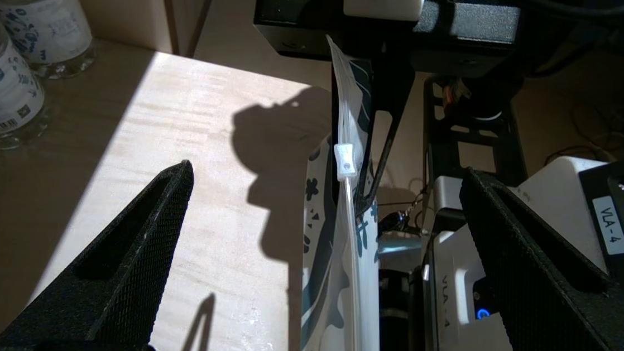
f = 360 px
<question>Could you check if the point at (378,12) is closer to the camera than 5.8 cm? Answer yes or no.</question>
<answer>no</answer>
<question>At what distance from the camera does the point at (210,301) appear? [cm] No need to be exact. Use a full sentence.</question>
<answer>In this image, the depth of the point at (210,301) is roughly 26 cm.</answer>
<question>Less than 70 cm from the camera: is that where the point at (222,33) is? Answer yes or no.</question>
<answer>no</answer>
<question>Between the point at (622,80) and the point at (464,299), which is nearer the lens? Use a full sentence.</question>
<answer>Depth-wise, of the point at (464,299) and the point at (622,80), the nearer is the point at (464,299).</answer>
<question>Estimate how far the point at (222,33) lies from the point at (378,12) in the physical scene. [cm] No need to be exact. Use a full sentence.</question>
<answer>From the point at (378,12) to the point at (222,33) it is 150 cm.</answer>
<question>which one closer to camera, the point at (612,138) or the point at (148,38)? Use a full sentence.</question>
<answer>Of the point at (612,138) and the point at (148,38), nearest the camera position is the point at (148,38).</answer>
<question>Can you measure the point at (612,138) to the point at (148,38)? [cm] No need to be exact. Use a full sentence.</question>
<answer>distance from the point at (612,138) to the point at (148,38) is roughly 193 cm</answer>
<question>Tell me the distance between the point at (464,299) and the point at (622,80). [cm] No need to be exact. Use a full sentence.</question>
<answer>Measured point to point, the point at (464,299) and the point at (622,80) are 206 cm apart.</answer>
